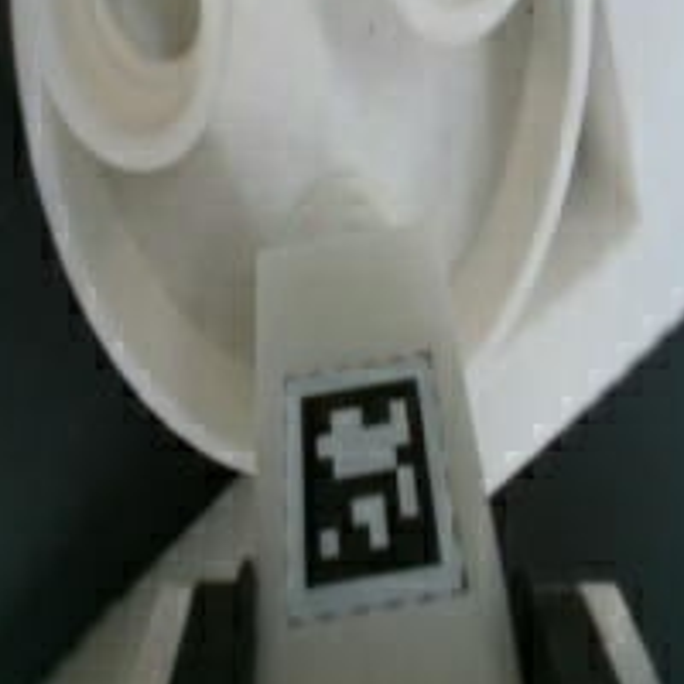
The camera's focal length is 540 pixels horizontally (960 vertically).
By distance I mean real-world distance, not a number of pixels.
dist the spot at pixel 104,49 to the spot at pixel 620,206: 11.3 cm
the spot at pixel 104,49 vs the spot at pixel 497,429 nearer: the spot at pixel 104,49
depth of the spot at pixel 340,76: 12.2 cm
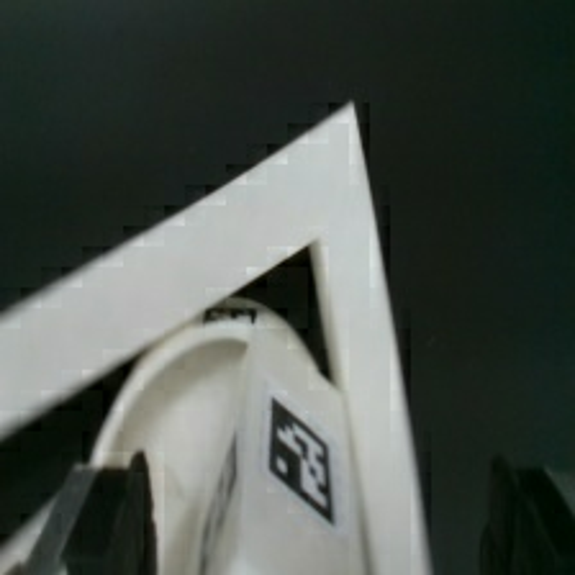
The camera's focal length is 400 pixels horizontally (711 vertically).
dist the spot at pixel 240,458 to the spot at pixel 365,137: 10.2 cm
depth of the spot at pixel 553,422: 19.3 cm
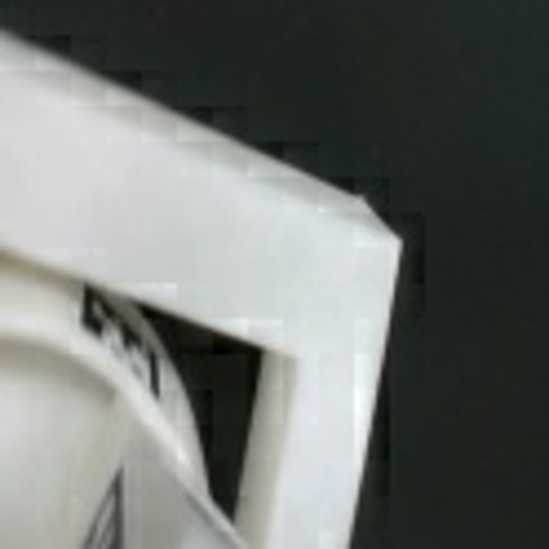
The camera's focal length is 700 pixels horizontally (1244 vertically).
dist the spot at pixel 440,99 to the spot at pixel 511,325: 4.4 cm
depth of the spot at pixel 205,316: 15.1 cm
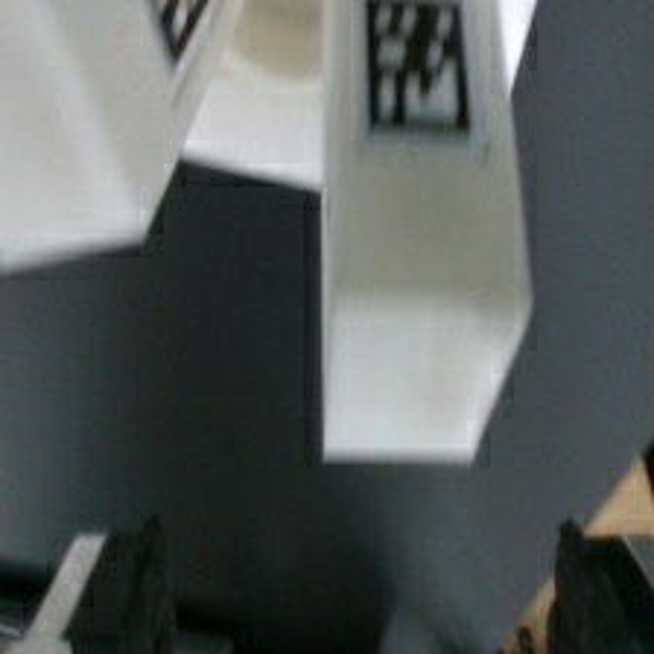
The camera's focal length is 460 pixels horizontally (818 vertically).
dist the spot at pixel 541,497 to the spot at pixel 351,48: 27.5 cm
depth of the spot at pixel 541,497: 30.9 cm
